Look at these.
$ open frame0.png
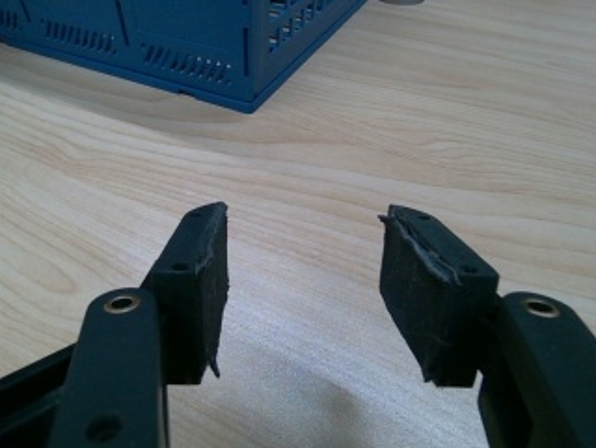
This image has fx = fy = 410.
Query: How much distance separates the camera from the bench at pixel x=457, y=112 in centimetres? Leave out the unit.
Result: 24.3
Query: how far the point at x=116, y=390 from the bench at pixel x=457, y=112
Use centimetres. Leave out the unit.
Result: 24.1
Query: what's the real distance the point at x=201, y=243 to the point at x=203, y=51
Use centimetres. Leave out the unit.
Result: 17.0
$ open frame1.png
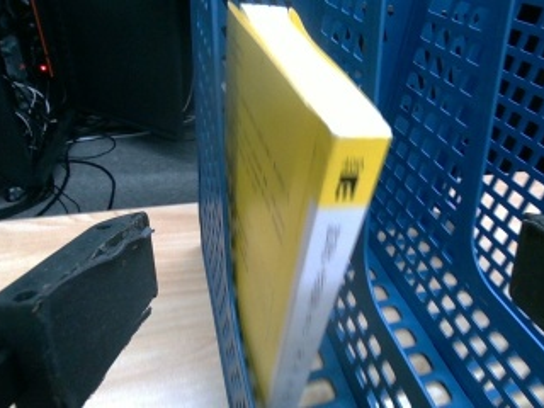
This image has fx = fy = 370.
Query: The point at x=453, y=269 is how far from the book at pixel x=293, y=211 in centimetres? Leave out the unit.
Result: 20.0
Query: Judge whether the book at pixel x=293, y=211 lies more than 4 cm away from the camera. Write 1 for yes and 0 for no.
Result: 1
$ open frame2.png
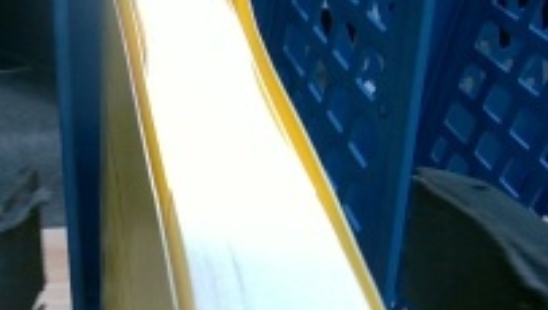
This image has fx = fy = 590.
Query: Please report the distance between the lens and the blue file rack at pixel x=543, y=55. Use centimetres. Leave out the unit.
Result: 22.6
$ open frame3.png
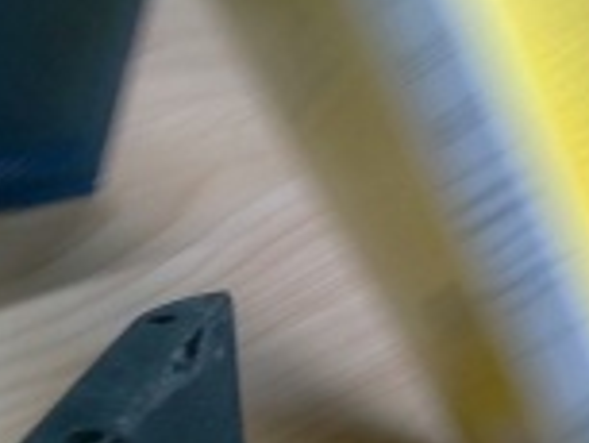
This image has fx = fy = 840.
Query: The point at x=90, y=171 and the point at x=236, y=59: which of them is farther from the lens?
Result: point at x=236, y=59
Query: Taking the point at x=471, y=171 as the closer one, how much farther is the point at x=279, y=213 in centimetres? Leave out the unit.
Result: 22.2
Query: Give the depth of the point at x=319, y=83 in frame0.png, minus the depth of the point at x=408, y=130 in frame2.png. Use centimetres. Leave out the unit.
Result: 10.8
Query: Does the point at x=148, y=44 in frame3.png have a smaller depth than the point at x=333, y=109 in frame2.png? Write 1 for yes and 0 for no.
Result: 0
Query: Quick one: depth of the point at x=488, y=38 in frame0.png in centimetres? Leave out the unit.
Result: 32.2
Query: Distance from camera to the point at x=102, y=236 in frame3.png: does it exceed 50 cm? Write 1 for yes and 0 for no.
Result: 0
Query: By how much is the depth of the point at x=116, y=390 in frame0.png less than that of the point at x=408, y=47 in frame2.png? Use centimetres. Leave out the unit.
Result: 10.0
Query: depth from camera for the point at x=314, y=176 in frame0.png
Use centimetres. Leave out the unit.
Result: 19.6
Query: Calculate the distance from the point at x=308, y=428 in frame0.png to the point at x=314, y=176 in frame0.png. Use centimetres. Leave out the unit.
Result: 11.3
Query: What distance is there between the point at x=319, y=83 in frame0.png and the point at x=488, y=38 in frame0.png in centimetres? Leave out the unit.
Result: 15.8
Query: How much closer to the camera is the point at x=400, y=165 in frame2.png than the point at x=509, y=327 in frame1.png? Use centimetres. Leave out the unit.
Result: 6.1
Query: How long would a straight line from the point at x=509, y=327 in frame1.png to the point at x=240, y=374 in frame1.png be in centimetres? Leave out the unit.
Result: 16.5
